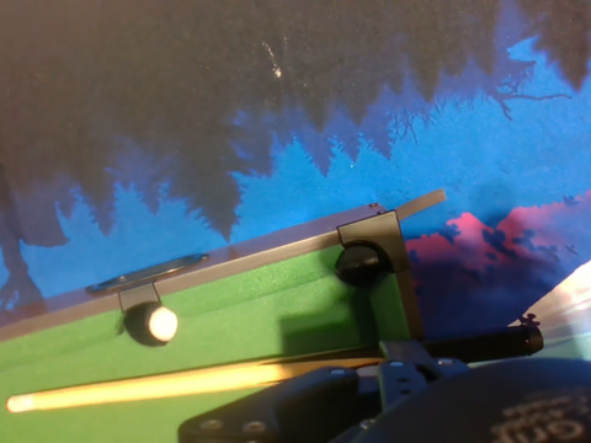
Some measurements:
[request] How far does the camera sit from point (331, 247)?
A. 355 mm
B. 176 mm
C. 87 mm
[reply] A
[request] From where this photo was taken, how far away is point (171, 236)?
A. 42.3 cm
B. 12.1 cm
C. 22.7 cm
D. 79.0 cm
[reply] A
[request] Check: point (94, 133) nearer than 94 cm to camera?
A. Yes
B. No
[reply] A
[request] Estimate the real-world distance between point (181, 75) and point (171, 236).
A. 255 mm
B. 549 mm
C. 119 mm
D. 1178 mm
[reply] C
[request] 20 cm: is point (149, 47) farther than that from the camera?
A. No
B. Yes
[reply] B
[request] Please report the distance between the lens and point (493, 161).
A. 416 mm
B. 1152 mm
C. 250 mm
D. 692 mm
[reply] A
